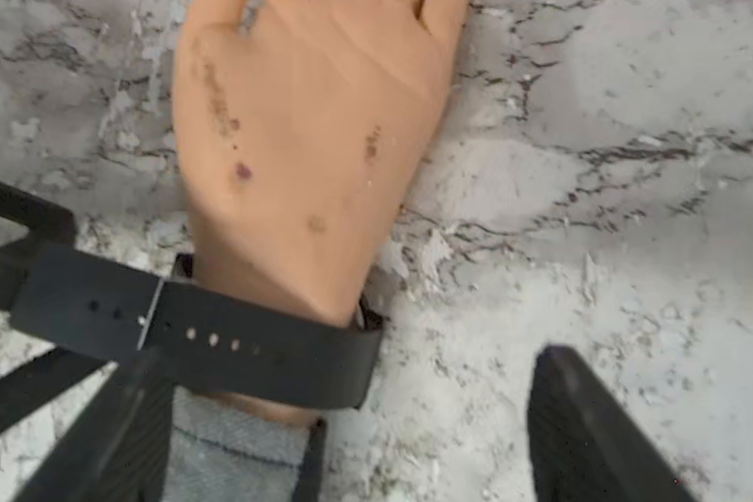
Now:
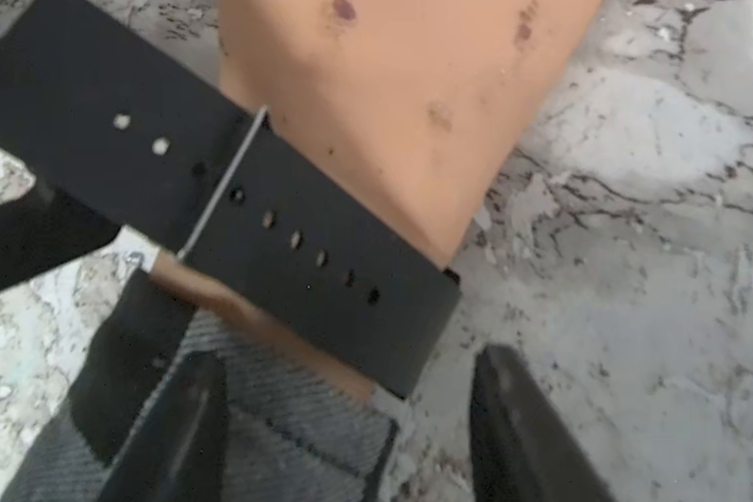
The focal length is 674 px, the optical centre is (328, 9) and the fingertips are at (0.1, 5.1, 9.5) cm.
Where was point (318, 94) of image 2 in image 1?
[234, 234]
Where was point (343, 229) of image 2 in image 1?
[245, 325]
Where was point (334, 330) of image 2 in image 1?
[256, 385]
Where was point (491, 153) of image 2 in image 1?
[360, 239]
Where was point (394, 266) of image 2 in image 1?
[292, 336]
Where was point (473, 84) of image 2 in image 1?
[337, 197]
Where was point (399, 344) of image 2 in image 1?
[317, 381]
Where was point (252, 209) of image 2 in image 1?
[179, 330]
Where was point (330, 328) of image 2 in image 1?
[253, 385]
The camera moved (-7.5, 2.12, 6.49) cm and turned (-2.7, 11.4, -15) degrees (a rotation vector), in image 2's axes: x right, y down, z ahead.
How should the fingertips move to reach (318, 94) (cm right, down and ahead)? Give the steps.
Same point in image 1: (234, 234)
Lens distortion: small
With the camera's turn undone = (234, 234) rotated by (2.7, -11.4, 15) degrees = (41, 160)
Disparity in x = 41 − 318 = -277 px
Pixels from centre = 41 − 328 = -287 px
Depth = (focal length × move right − pixels from centre × move ahead) / disparity = (674 × (-7.5) − (-287) × 6.49) / (-277) = (-5055 − (-1862.63)) / (-277) = -3192.37 / (-277) = 11.5 cm
Right of the camera = (x − centre x) × depth / focal length = (318 − 328) × 11.5 / 674 = -0.2 cm
Down from the camera = (y − centre y) × depth / focal length = (94 − 9) × 11.5 / 674 = 1.5 cm
From the fingertips = (right, down, depth) − fingertips = (-0.2, 1.5, 11.5) − (0.1, 5.1, 9.5) = (-0.3, -3.6, 2.0) cm
Between the fingers? no
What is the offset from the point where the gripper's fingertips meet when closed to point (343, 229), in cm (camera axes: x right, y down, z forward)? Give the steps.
Same point in image 1: (245, 325)
Lens distortion: small
With the camera's turn undone = (245, 325) rotated by (2.7, -11.4, 15) degrees = (28, 253)
Disparity in x = 28 − 343 = -315 px
Pixels from centre = 28 − 328 = -300 px
Depth = (focal length × move right − pixels from centre × move ahead) / disparity = (674 × (-7.5) − (-300) × 6.49) / (-315) = (-5055 − (-1947)) / (-315) = -3108 / (-315) = 9.9 cm
Right of the camera ≈ 0.2 cm
Down from the camera ≈ 3.0 cm
From the fingertips = (right, down, depth) − fingertips = (0.2, 3.0, 9.9) − (0.1, 5.1, 9.5) = (0.1, -2.1, 0.4) cm
Between the fingers? maybe
